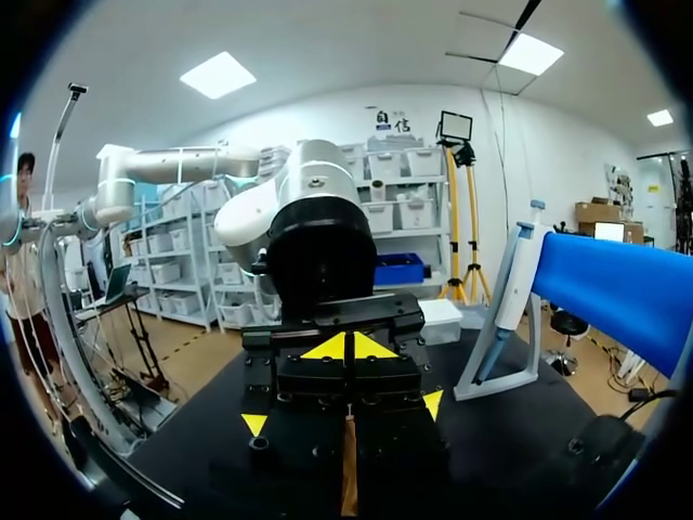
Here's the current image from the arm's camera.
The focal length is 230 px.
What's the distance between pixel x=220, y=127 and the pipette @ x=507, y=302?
3.45 m.
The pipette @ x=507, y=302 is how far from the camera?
0.20 m.
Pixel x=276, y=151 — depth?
1.80 m.
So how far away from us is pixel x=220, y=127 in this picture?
2.42 m.
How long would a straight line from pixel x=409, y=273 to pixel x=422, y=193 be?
0.62 m.
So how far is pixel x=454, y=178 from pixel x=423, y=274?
0.82 m.
